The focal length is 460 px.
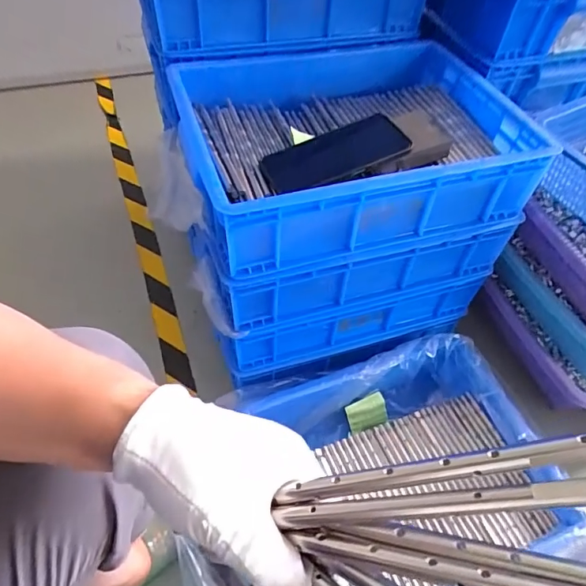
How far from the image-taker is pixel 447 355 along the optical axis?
2.343 feet

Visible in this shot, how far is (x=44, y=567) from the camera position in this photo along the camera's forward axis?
29.4 centimetres

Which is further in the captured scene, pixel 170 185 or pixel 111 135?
pixel 111 135

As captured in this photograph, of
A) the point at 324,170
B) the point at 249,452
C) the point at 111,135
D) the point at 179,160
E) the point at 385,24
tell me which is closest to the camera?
the point at 249,452

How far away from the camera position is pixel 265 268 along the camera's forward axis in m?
0.53

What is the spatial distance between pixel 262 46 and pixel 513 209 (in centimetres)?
40.6

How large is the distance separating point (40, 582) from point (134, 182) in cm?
98.6

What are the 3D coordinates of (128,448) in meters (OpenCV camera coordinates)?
(-0.074, 0.070, 0.207)

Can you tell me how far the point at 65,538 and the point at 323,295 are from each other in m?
0.38

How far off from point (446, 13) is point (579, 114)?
248mm

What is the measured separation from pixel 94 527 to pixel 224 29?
60.7cm

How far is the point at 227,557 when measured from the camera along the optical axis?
193 millimetres

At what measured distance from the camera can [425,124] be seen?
55.2 centimetres

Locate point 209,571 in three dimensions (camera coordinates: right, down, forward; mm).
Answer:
(-100, 335, 554)

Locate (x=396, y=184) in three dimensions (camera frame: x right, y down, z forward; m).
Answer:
(0.109, -0.114, 0.482)

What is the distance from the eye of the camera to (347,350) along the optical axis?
72.2cm

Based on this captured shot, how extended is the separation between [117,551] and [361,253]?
0.38m

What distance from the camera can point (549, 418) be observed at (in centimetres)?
109.8

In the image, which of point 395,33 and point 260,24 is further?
point 395,33

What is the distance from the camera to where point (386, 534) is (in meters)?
0.19

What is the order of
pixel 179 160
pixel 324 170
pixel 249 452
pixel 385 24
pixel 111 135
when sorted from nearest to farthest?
pixel 249 452
pixel 324 170
pixel 179 160
pixel 385 24
pixel 111 135

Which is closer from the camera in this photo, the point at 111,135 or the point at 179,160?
the point at 179,160

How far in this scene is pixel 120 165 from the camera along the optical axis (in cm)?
118.0
